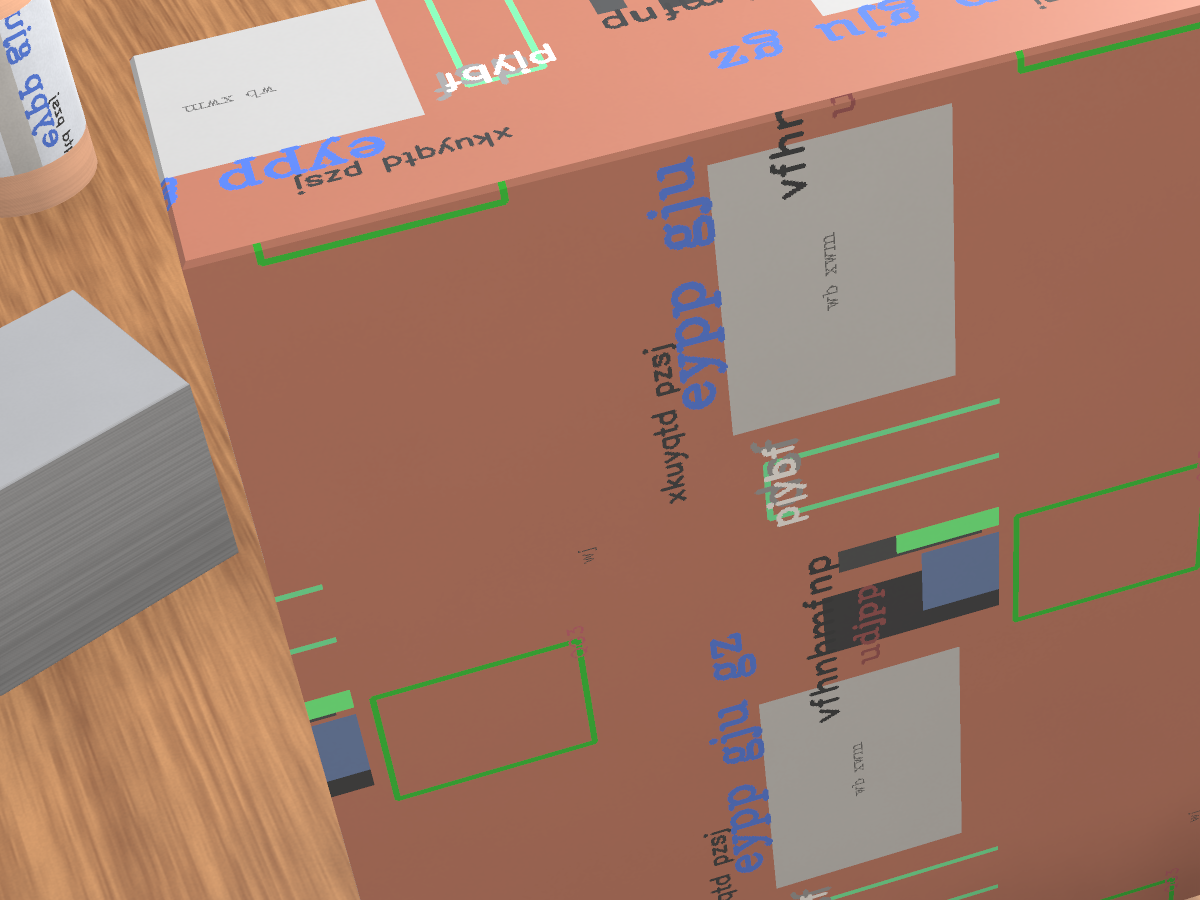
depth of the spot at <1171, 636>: 0.424 metres.
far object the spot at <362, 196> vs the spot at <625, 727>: The spot at <625, 727>.
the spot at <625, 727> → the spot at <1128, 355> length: 0.106 metres.
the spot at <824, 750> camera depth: 0.416 metres.
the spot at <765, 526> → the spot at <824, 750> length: 0.058 metres.
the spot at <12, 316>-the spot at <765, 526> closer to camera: The spot at <765, 526>.
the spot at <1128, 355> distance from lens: 0.377 metres.
